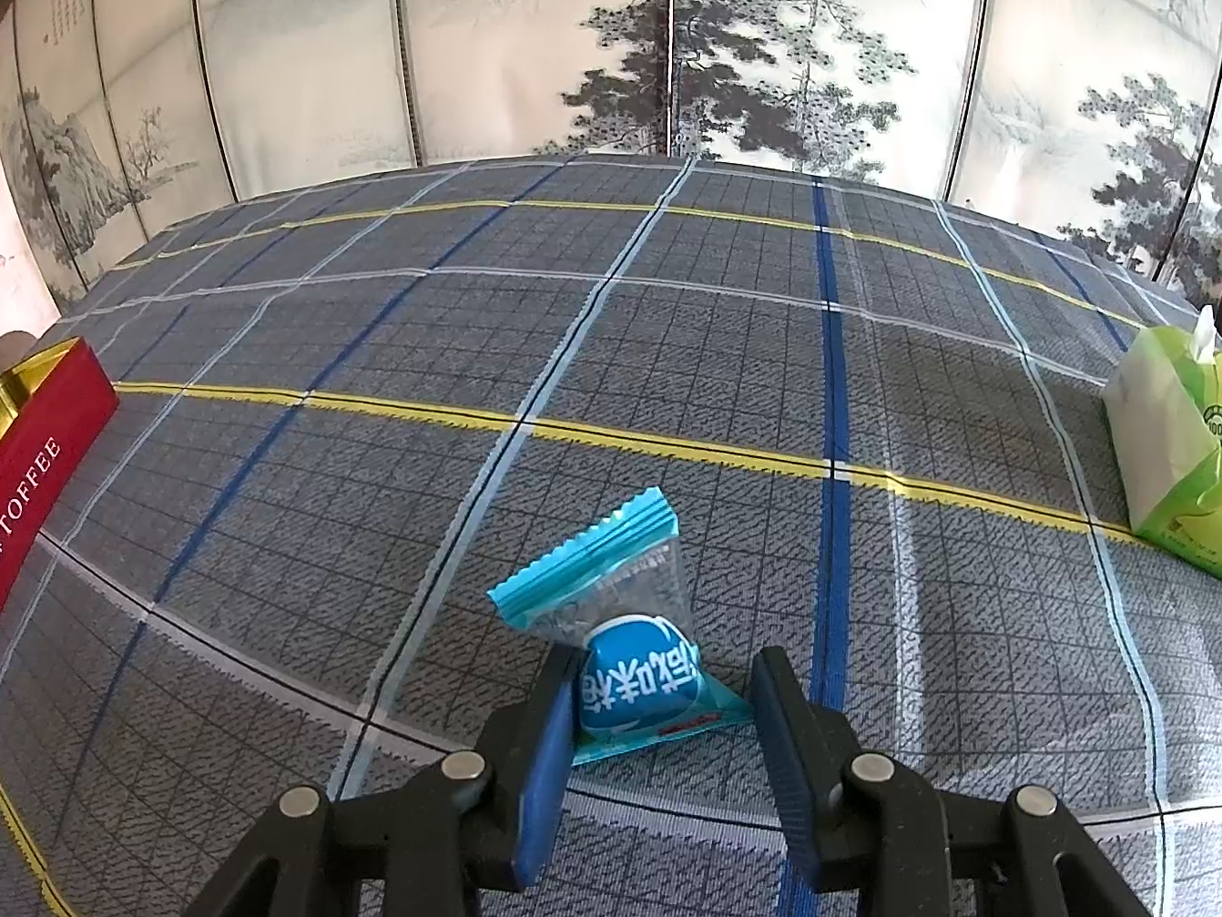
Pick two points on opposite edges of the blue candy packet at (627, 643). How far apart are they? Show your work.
True size ≈ 4.7 cm
Opposite edges: (572, 537), (676, 738)
Apparent size = √((676 - 572)² + (738 - 537)²) = 226 px
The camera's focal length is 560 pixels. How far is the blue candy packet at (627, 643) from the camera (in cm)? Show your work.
Distance from the camera = focal length · true size / apparent size = 560 · 4.7 / 226 = 11.6 cm
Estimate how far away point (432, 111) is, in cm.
75.9
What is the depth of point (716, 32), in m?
0.60
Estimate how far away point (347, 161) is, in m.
0.82
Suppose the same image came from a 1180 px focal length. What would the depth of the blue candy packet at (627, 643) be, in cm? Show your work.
Distance from the camera = focal length · true size / apparent size = 1180 · 4.7 / 226 = 24.5 cm
